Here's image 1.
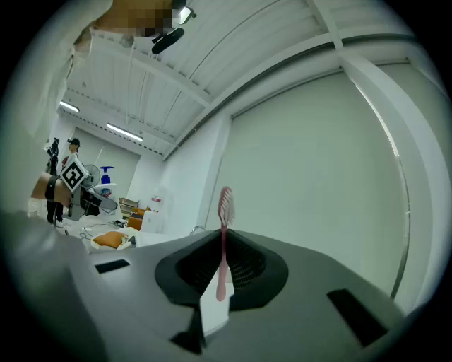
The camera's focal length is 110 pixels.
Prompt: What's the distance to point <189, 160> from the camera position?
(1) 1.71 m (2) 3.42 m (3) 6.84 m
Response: (1)

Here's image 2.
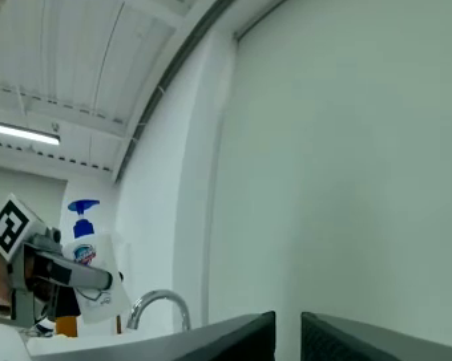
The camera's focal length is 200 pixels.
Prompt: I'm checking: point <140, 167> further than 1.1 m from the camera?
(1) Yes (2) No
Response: (1)

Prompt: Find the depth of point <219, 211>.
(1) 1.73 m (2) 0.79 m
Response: (2)

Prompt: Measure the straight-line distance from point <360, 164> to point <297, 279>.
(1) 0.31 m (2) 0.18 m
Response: (1)

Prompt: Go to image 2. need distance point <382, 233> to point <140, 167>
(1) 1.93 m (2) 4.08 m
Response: (1)

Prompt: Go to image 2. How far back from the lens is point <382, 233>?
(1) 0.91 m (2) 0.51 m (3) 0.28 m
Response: (3)

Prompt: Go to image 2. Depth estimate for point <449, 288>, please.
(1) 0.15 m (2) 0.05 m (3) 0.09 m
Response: (1)

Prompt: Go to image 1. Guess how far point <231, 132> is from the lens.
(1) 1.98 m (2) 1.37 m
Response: (2)

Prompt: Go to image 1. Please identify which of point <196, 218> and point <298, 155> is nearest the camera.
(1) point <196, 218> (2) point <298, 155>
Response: (2)

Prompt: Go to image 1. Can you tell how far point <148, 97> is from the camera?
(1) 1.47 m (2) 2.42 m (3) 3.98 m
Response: (1)

